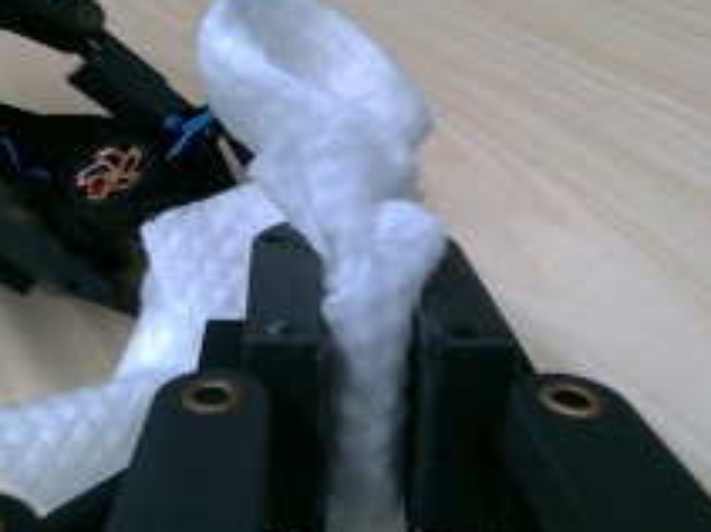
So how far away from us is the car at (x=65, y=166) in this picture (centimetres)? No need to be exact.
17 centimetres

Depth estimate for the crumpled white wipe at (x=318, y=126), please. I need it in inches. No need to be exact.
4 inches

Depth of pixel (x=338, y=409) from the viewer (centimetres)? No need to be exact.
8 centimetres

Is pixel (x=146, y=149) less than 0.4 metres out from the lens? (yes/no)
yes

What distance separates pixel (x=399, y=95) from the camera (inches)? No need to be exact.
4 inches

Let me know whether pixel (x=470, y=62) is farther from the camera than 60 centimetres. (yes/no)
no

